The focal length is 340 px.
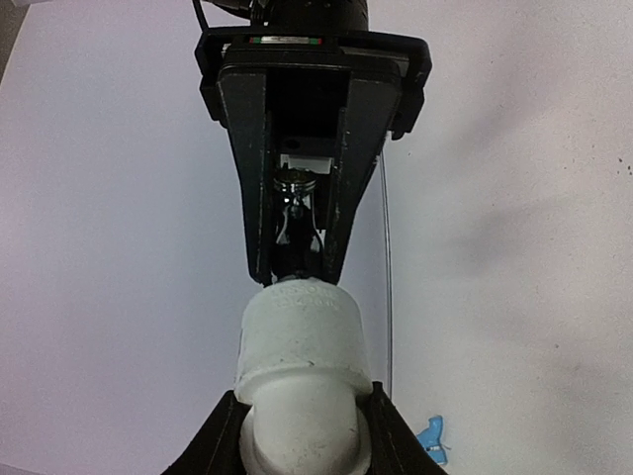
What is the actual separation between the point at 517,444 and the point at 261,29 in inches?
17.76

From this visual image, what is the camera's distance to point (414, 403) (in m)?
0.511

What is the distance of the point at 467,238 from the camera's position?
16.30 inches

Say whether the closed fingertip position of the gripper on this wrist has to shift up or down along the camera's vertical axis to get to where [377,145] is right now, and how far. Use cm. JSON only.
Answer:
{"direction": "up", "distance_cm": 8.2}

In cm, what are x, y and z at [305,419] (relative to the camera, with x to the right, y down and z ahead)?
(-0.1, 4.1, 6.6)

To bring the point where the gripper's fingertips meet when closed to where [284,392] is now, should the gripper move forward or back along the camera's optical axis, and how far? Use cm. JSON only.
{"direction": "back", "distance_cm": 2.2}

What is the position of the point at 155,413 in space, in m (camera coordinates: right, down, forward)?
(-0.290, 0.345, 0.532)

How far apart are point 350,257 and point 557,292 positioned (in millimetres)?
423

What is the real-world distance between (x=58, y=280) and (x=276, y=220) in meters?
0.619

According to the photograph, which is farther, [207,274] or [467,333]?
[207,274]

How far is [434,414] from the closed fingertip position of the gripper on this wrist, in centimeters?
47.2

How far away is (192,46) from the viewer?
641 millimetres

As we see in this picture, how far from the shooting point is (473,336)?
0.391 m

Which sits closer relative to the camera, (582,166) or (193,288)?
(582,166)

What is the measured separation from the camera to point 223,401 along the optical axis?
8.1 cm

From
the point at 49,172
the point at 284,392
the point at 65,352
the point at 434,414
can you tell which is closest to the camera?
the point at 284,392

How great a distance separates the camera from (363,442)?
6.8 centimetres

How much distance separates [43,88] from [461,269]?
893 millimetres

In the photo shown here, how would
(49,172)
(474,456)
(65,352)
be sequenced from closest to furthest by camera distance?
(474,456)
(65,352)
(49,172)

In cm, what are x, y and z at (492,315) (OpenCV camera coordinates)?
(22.4, 10.2, 36.1)

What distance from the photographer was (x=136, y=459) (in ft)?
1.654

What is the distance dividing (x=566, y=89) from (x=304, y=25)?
0.285 m

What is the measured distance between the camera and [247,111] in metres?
0.112

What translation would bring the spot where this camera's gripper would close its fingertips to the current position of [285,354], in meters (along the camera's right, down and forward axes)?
(-0.006, -0.022, -0.016)

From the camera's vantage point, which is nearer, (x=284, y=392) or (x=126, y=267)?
(x=284, y=392)

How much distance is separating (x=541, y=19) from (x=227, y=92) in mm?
363

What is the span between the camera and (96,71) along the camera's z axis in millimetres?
582
